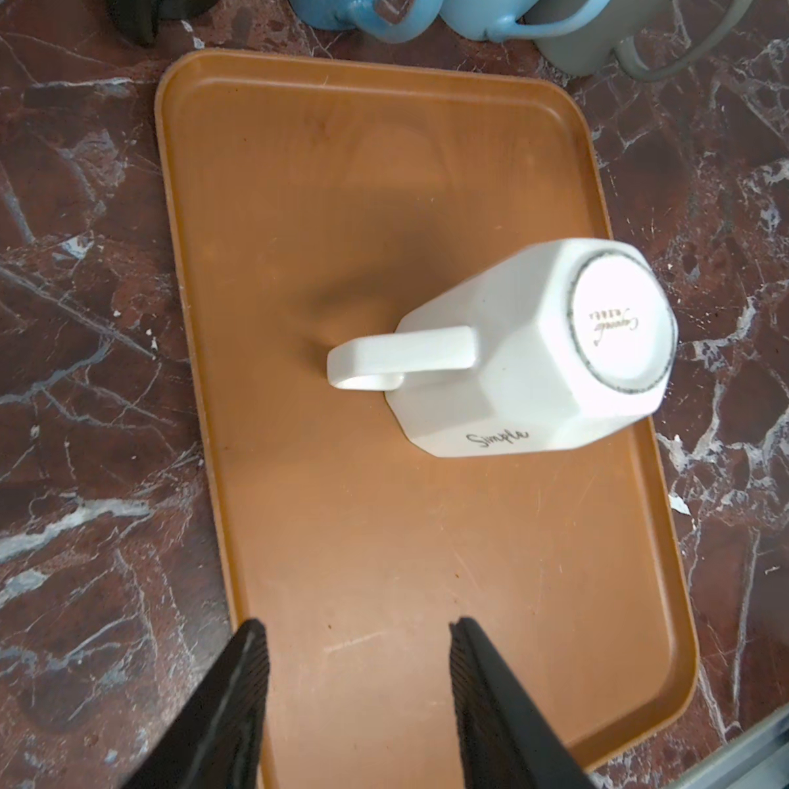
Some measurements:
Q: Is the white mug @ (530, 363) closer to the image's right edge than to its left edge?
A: yes
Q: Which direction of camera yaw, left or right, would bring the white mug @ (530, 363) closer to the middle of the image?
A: right
